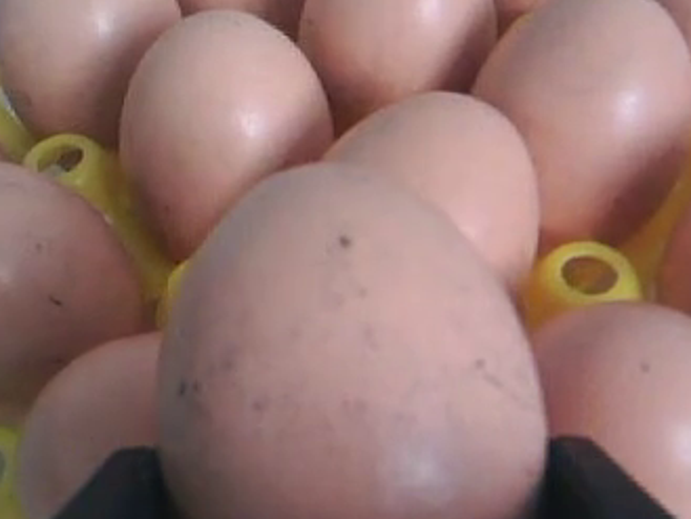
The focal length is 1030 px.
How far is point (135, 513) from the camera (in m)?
0.10
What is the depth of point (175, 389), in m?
0.10
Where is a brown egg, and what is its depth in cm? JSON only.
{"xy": [351, 419], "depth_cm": 9.6}
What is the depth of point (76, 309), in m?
0.17
